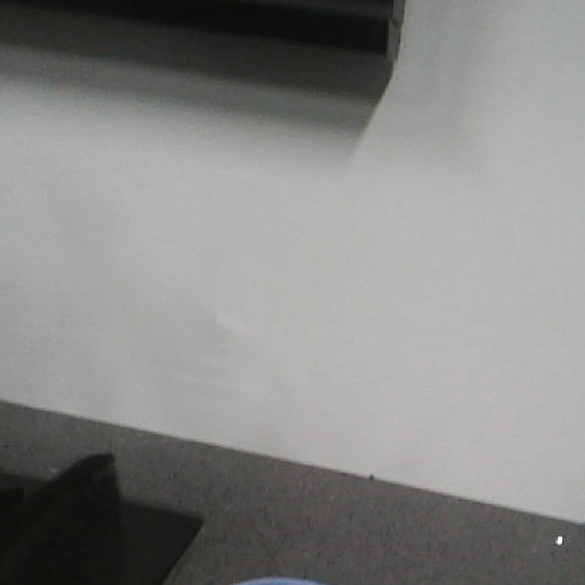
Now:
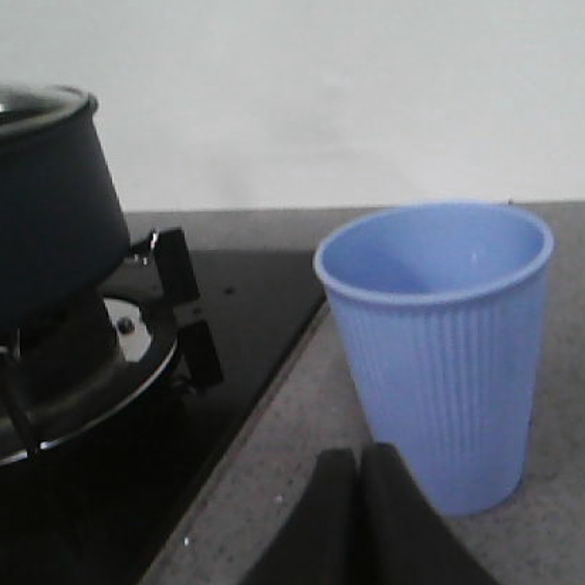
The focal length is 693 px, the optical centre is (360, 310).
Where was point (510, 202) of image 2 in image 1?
[371, 477]
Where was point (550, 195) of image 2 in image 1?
[409, 481]
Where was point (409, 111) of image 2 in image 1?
[293, 373]
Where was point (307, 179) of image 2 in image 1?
[177, 408]
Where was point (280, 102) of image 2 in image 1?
[168, 333]
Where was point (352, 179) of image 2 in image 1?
[223, 420]
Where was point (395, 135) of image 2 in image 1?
[275, 391]
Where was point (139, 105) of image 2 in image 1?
[19, 298]
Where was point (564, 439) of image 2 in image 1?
out of view
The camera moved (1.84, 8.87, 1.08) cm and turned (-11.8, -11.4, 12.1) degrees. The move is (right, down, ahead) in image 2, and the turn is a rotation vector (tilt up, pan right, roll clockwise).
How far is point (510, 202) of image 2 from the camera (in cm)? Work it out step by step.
Same point in image 1: (371, 477)
Lens distortion: small
With the camera's turn undone = (371, 477) rotated by (11.8, 11.4, -12.1) degrees = (529, 314)
Shift in y = 314 - 202 = 112 px
Pixels from centre = 314 - 310 = 4 px
Depth = (focal length * move down - pixels from centre * move ahead) / shift = (693 * 8.87 - 4 * 1.08) / 112 = (6146.91 - 4.32) / 112 = 6142.59 / 112 = 54.8 cm
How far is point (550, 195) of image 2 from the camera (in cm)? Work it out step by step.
Same point in image 1: (409, 481)
Lens distortion: small
With the camera's turn undone = (409, 481) rotated by (11.8, 11.4, -12.1) degrees = (568, 310)
Shift in y = 310 - 195 = 115 px
Pixels from centre = 310 - 310 = 0 px
Depth = (focal length * move down - pixels from centre * move ahead) / shift = (693 * 8.87 - 0 * 1.08) / 115 = (6146.91 - 0) / 115 = 6146.91 / 115 = 53.5 cm
